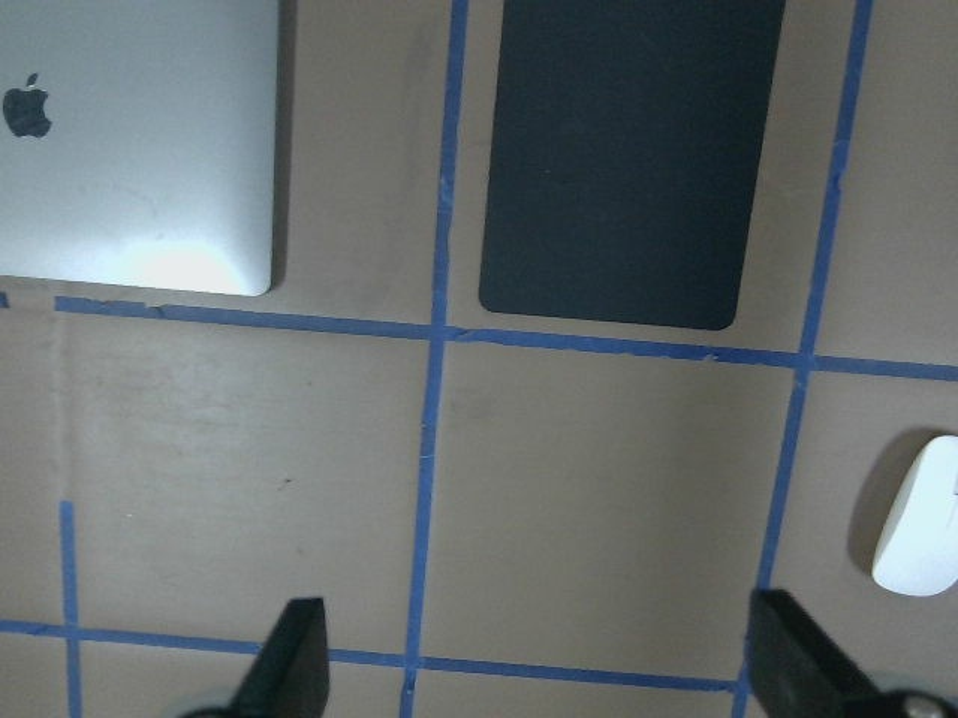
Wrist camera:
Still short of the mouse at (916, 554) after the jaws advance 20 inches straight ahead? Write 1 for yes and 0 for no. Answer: 0
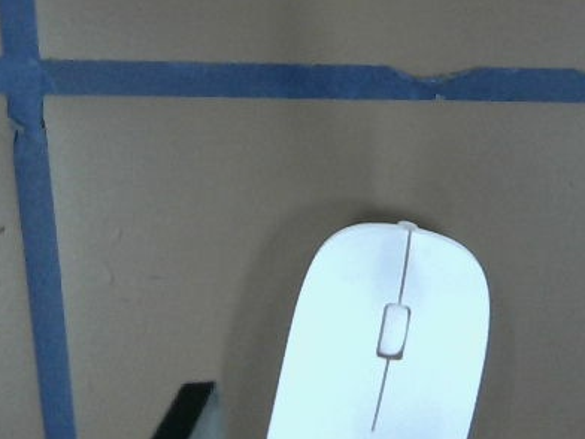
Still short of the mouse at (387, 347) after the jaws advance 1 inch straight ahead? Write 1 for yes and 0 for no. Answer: 1
